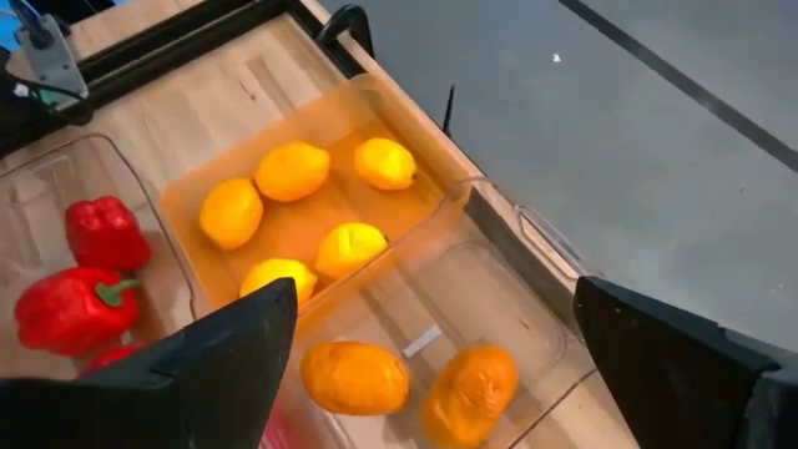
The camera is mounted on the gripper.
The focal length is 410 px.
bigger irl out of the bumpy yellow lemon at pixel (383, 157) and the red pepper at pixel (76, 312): the red pepper
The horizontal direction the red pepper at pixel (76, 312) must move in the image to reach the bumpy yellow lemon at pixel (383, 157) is right.
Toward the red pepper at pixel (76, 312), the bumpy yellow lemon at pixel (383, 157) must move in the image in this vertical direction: down.
